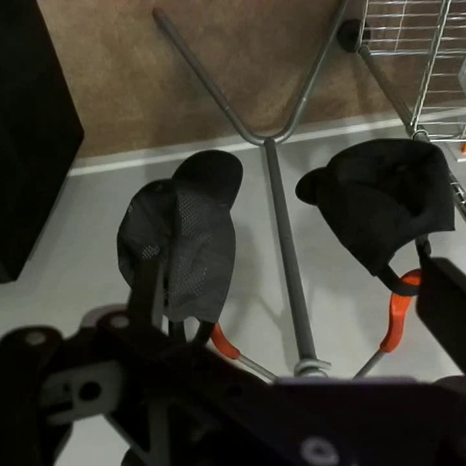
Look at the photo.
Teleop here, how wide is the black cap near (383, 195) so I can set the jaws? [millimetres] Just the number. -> 162
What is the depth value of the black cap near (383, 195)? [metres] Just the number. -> 0.549
